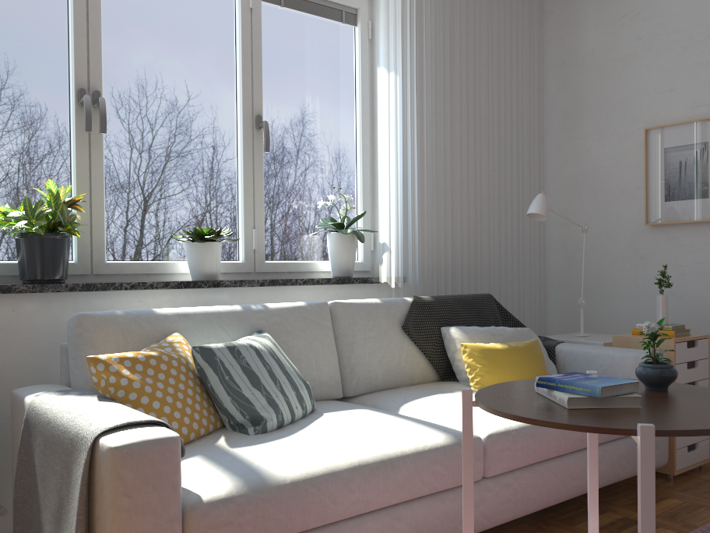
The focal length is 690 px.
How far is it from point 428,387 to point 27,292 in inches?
63.5

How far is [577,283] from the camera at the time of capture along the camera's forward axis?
13.6ft

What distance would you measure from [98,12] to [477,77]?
199 cm

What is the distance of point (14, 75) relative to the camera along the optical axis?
2659 mm

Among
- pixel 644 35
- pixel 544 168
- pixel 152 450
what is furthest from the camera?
pixel 544 168

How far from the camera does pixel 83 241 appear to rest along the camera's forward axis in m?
2.77

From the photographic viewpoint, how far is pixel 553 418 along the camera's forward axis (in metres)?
1.35

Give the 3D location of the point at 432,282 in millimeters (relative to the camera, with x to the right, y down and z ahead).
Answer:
(406, 84, 3617)

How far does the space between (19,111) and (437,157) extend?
6.46ft

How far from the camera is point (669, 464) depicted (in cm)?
312

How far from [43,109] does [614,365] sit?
261cm

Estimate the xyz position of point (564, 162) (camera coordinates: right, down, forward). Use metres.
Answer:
(1.27, -0.63, 4.22)

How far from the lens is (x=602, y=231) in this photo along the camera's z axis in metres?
4.02

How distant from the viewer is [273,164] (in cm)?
339

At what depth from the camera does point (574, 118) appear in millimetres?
4156

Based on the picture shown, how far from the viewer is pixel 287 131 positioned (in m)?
3.44

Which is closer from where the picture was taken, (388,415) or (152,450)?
(152,450)

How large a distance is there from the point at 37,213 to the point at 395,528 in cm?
161

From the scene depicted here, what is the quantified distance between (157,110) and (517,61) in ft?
6.98

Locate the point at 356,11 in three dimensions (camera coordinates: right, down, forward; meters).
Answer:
(0.01, -1.36, 3.70)

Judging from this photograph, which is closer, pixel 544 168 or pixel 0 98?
pixel 0 98

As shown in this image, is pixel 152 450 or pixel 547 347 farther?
pixel 547 347

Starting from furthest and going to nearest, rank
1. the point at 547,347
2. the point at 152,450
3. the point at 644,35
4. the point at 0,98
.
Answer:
the point at 644,35 > the point at 547,347 > the point at 0,98 > the point at 152,450
